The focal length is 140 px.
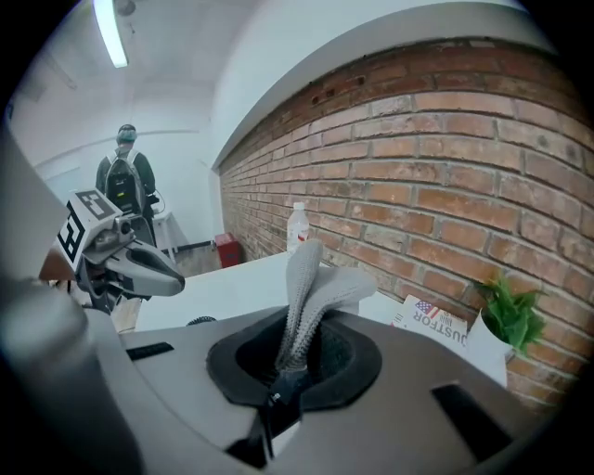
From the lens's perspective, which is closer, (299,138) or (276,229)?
(299,138)

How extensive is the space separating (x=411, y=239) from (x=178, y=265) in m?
2.606

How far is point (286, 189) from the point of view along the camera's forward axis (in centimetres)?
65.2

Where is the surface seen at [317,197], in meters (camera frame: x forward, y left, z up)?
(0.504, -0.070, 0.147)

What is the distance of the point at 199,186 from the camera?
2132 mm

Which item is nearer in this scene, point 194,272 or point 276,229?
point 276,229

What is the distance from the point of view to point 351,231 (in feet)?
1.373

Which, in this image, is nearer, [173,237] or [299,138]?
[299,138]

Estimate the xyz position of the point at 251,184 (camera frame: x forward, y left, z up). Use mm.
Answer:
(985, 352, 395)

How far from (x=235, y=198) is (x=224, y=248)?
0.565 m

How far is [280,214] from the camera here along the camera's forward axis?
727mm

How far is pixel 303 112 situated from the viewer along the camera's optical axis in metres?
0.472

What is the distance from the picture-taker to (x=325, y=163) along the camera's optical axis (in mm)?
449

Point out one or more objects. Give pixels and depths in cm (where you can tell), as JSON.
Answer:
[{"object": "person", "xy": [145, 171]}, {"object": "cloth", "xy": [312, 286], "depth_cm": 10.4}]

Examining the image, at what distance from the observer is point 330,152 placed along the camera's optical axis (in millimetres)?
421

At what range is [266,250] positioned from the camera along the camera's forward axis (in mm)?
952

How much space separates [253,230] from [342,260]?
827 mm

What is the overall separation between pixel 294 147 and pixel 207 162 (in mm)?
2443
